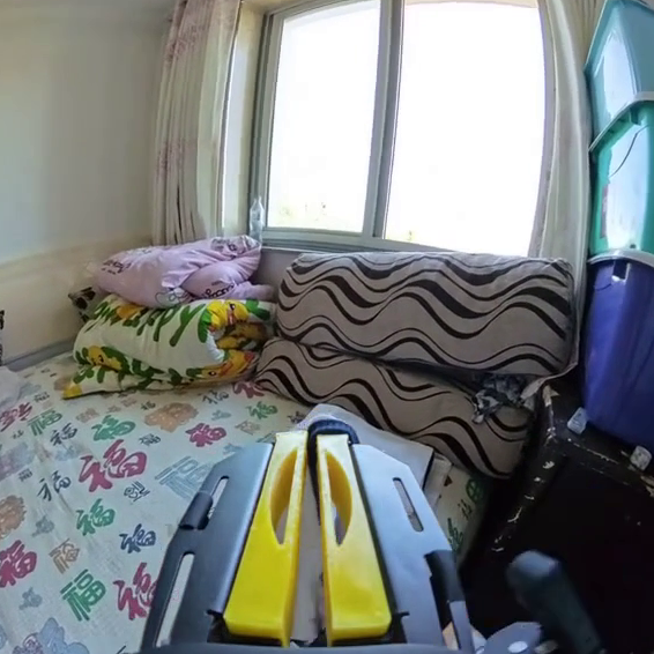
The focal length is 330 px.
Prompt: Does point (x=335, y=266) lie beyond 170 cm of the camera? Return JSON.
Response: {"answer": false}

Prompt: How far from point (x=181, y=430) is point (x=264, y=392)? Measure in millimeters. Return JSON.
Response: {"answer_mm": 427}

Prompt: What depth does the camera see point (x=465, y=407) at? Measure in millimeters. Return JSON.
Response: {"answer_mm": 990}

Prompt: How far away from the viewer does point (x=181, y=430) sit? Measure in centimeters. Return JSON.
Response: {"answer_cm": 106.0}

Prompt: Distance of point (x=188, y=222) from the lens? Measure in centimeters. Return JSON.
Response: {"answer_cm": 195.5}

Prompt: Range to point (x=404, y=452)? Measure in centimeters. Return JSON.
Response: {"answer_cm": 87.0}

